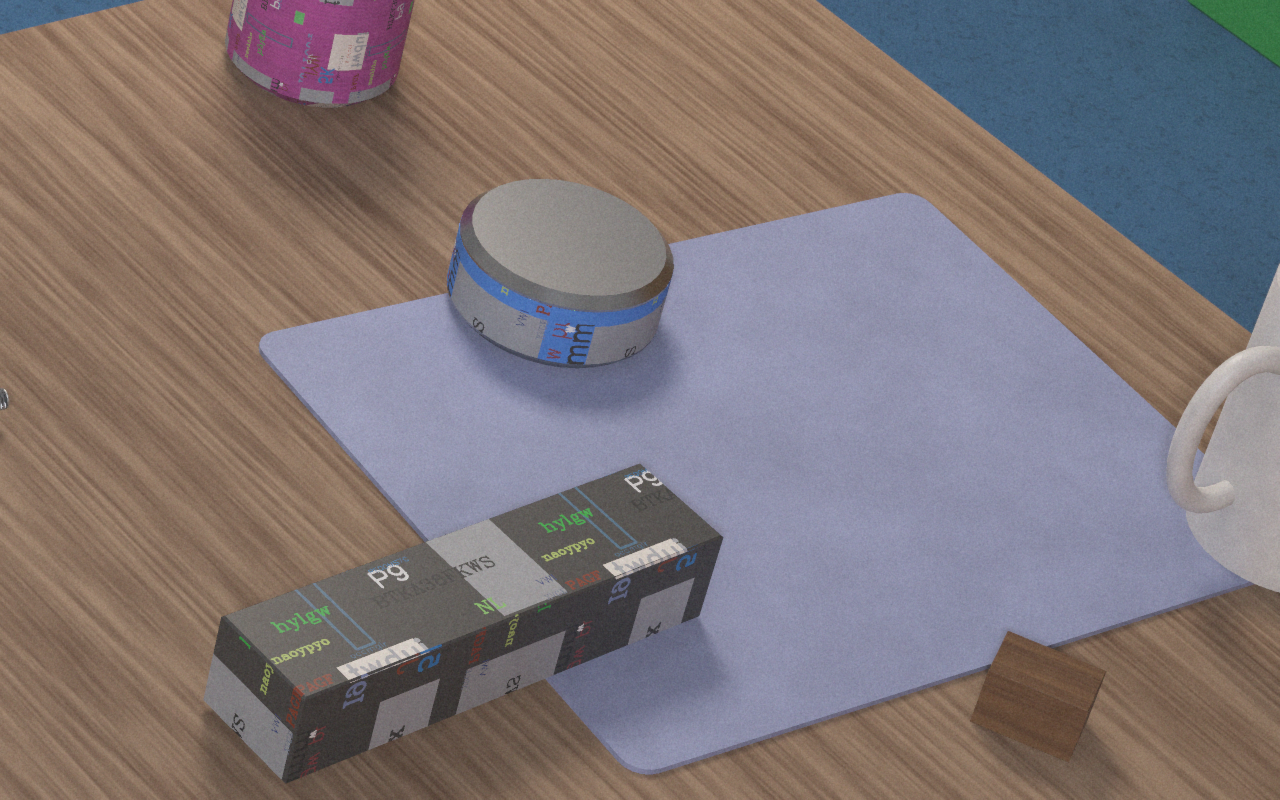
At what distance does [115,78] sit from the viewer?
5.343 feet

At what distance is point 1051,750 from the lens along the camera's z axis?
1.42 m

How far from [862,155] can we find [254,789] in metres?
0.52

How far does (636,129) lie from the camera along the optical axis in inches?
66.45

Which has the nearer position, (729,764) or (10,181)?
(729,764)

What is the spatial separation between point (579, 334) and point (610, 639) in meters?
0.17

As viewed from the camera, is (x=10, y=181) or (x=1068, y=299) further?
(x=1068, y=299)

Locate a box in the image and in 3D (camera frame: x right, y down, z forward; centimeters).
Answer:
(458, 621), at (-6.1, 7.4, 133.7)

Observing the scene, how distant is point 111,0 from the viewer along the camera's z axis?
283.1 centimetres

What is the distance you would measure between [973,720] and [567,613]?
0.16m

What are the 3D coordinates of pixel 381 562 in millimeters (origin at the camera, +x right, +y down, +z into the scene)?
(-88, 55, 1353)

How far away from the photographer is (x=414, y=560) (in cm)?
135.8

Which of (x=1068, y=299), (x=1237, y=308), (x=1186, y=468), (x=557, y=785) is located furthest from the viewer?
(x=1237, y=308)

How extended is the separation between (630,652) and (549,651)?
0.04 meters

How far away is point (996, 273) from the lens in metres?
1.66

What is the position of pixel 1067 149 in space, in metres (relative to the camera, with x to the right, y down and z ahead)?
(0.318, -0.187, 2.967)

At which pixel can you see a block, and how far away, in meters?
(1038, 696), 1.405 meters

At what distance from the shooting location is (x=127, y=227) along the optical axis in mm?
1547

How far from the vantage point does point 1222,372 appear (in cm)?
146.8
